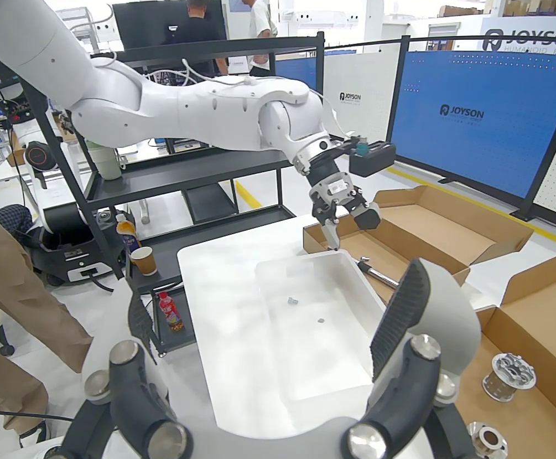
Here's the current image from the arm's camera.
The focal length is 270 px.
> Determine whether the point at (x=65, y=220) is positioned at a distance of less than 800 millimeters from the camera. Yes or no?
no
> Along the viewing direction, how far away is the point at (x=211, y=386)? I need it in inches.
16.0 inches
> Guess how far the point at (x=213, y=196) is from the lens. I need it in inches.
91.3 inches
